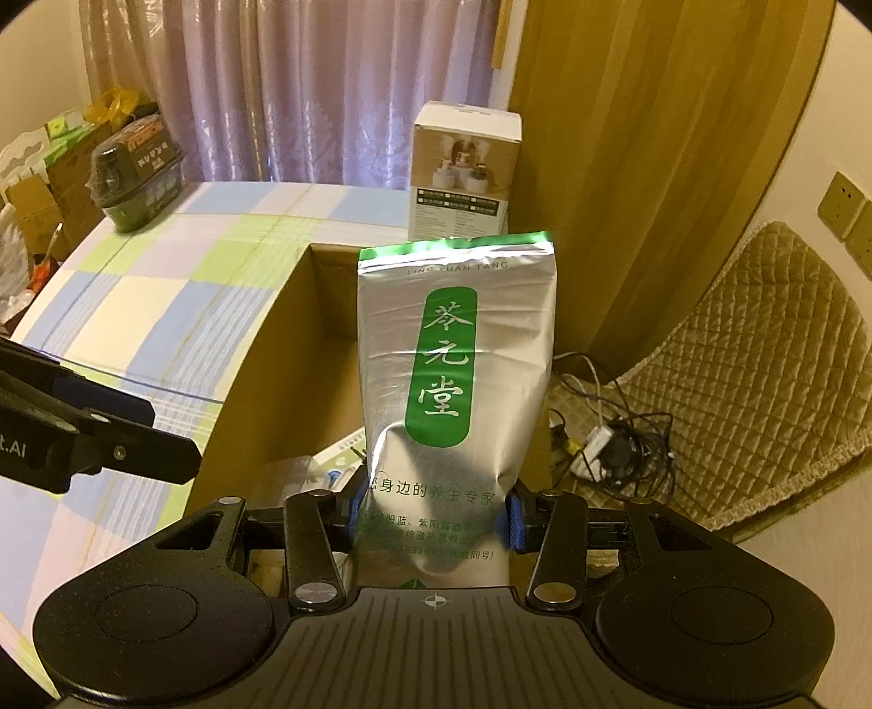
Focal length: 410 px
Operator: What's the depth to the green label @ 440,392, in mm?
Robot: 112
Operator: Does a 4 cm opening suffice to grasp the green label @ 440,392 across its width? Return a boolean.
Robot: true
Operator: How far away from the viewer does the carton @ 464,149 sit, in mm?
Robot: 430
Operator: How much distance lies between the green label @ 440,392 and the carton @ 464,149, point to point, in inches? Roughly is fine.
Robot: 17
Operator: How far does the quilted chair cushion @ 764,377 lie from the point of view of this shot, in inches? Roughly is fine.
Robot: 18
